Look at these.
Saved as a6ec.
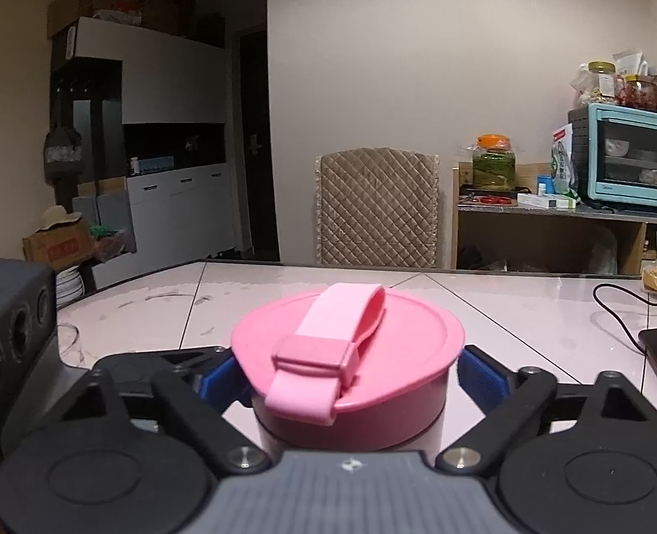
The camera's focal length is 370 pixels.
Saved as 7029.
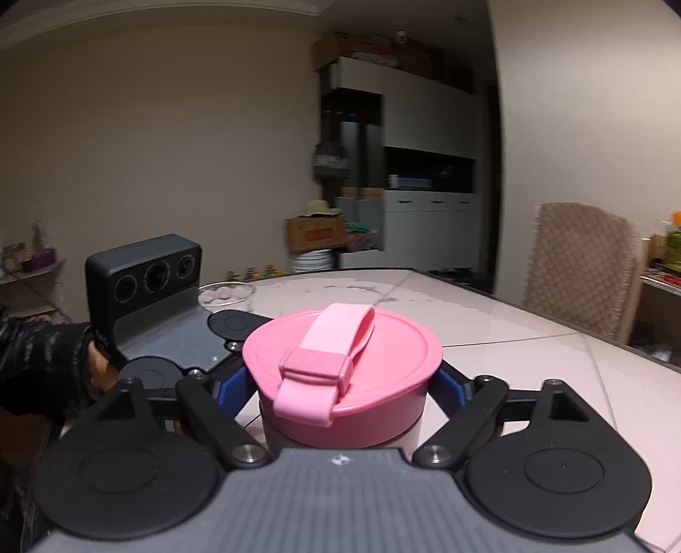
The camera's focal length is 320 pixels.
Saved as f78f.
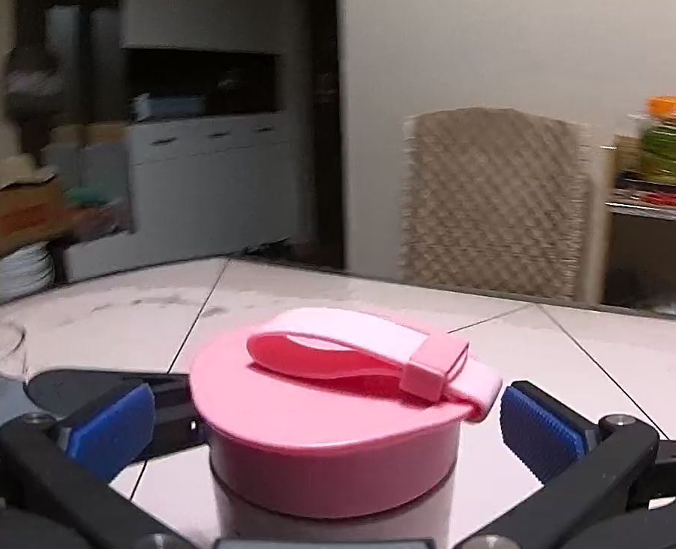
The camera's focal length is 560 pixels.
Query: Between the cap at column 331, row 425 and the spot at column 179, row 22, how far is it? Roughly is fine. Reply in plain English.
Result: Straight line: 2.6 m.
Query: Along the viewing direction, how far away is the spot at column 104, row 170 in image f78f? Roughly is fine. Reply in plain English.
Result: 2.3 m from the camera.
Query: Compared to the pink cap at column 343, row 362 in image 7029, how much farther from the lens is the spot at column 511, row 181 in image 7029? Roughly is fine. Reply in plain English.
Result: Roughly 1.1 m farther from the camera.
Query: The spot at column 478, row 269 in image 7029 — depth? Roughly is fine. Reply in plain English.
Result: 3.0 m.
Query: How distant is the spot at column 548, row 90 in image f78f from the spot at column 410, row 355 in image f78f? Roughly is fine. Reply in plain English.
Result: Roughly 1.2 m in a straight line.
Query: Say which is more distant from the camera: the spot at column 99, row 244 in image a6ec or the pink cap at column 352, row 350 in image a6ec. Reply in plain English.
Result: the spot at column 99, row 244 in image a6ec
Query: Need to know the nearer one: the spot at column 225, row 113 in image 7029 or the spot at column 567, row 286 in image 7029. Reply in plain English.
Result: The spot at column 567, row 286 in image 7029 is closer.
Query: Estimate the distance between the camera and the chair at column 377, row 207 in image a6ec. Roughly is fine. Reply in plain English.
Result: It's about 1.2 m away.
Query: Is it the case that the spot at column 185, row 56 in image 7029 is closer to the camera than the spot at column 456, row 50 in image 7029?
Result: yes
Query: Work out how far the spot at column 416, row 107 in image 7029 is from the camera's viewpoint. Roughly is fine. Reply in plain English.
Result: That's 2.3 m.
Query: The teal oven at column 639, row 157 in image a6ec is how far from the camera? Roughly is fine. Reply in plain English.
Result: Roughly 0.8 m from the viewpoint.
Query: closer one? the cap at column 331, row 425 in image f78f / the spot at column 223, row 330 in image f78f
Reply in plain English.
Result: The closer one is the cap at column 331, row 425 in image f78f.
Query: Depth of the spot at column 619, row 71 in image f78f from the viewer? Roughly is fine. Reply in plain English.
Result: The depth is 1.1 m.
